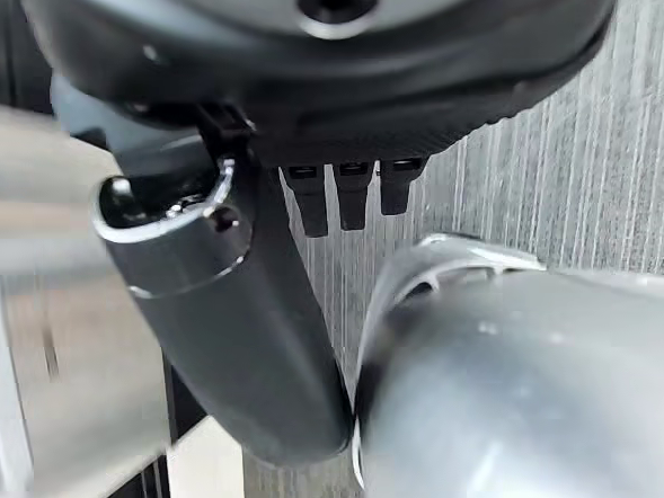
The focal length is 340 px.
> Let me know the depth of the spot at x=1, y=281. Give it in meters.
0.238 m
> Where along the depth axis is the spot at x=564, y=113, counting from the camera, in meters?
0.557 m
> is the spot at x=466, y=215 nearer to camera compared to the spot at x=150, y=269
Answer yes or no.
No
